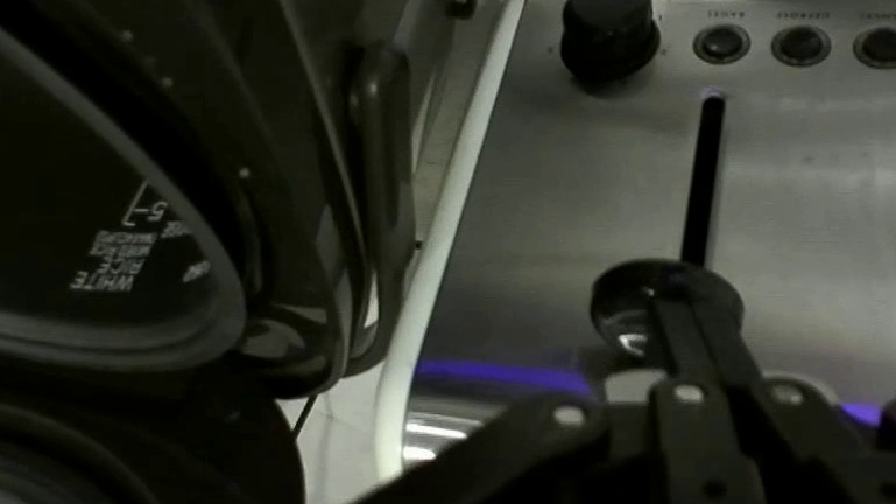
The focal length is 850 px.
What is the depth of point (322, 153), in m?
0.176
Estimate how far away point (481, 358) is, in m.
0.219
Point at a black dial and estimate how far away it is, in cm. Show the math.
Pixel: (612, 39)
Opposite edges: (561, 42), (653, 19)
Span in the image = √((653 − 561)² + (42 − 19)²) = 95 px
True span ≈ 2.8 cm
Depth = focal length × true span / span in the image = 850 × 2.8 / 95 = 25.1 cm
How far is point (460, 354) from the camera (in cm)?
22.1
